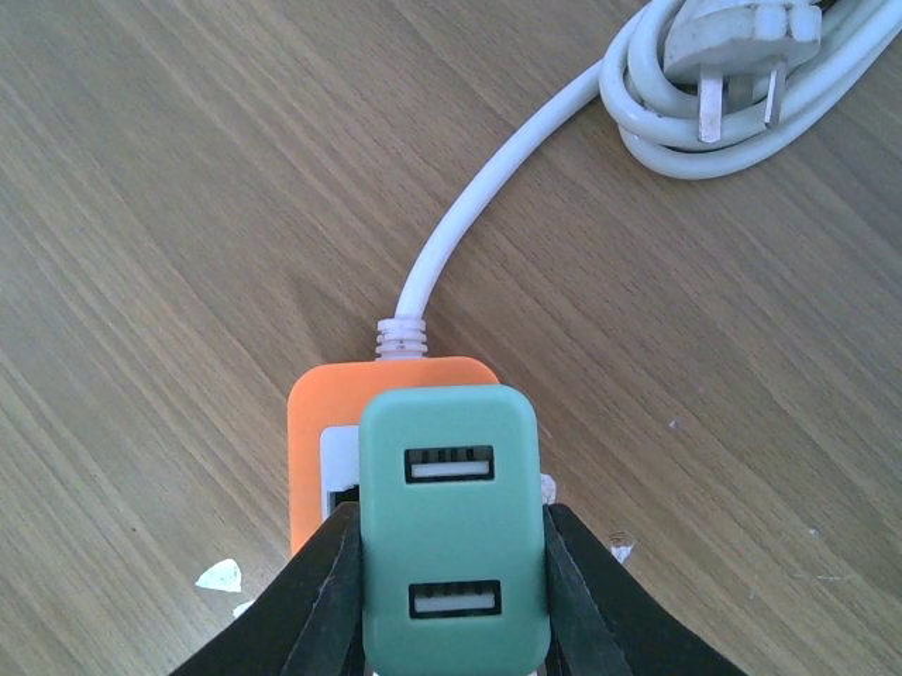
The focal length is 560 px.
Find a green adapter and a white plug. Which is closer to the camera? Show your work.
Green adapter: at (453, 534), depth ≈ 7.6 cm
White plug: at (734, 41), depth ≈ 12.5 cm
Depths: 7.6 < 12.5
Closer: green adapter
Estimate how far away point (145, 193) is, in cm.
16.6
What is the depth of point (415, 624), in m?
0.06
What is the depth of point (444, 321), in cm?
15.6
